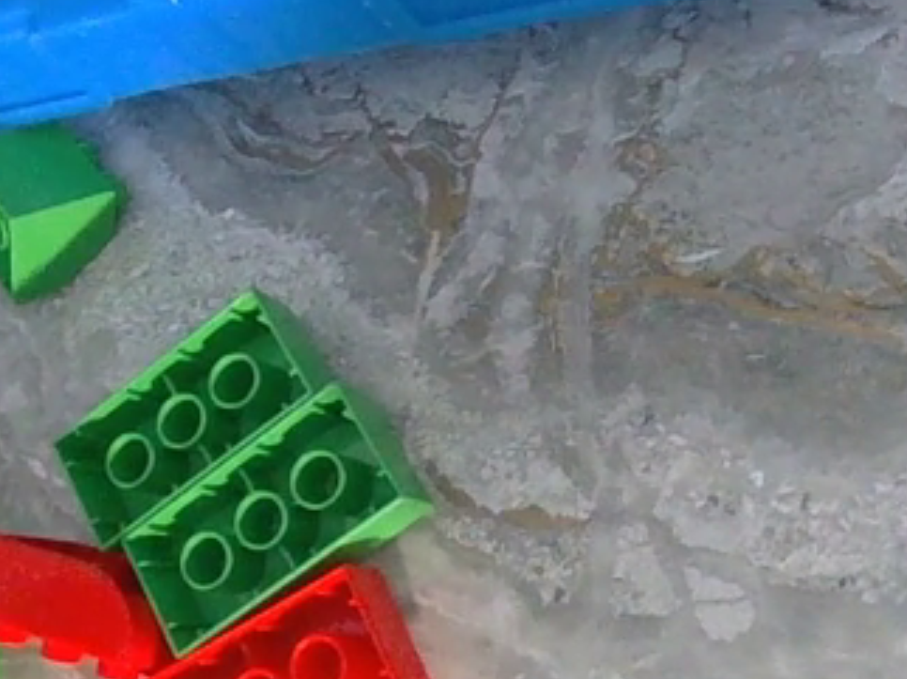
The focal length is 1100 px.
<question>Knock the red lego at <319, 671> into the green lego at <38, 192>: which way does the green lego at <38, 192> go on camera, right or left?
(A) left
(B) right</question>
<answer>(A) left</answer>
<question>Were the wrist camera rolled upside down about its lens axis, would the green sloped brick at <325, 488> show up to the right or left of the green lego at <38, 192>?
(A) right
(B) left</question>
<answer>(B) left</answer>
